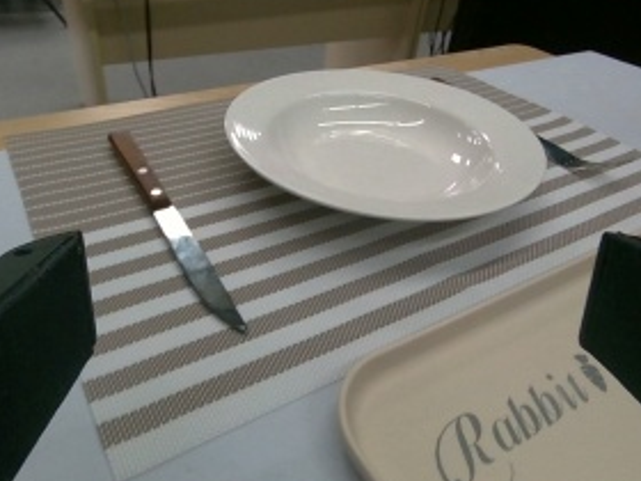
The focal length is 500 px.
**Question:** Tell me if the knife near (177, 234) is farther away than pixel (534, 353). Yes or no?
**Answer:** yes

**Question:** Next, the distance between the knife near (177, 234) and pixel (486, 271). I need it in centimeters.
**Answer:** approx. 17.6 centimetres

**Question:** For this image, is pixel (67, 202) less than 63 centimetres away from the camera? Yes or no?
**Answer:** yes

